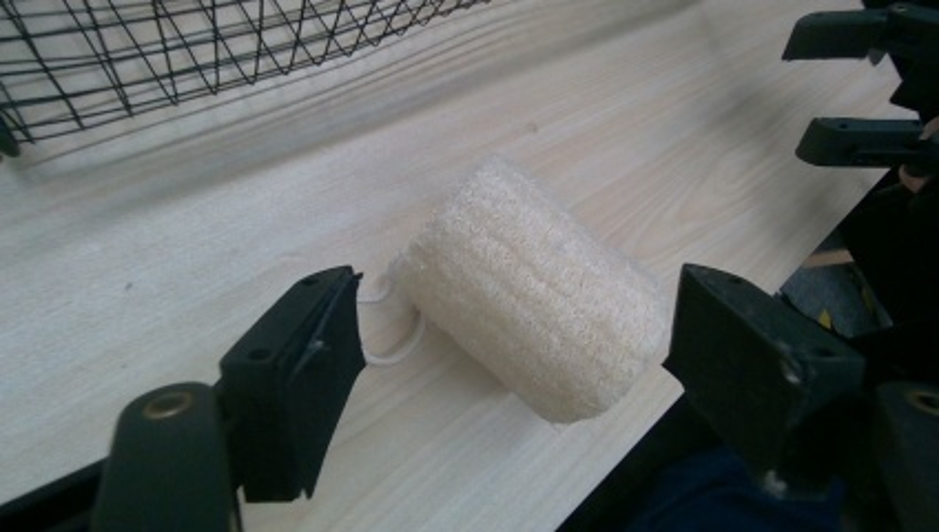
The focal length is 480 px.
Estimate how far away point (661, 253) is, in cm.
25.3
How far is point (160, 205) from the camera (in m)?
0.157
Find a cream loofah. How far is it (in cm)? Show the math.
Pixel: (539, 300)
Opposite edges: (439, 213), (633, 379)
Size in the image = √((633 − 439)² + (379 − 213)²) = 255 px
Physical size ≈ 7.8 cm
Depth = focal length × physical size ÷ size in the image = 480 × 7.8 ÷ 255 = 14.7 cm
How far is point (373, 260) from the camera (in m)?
0.185
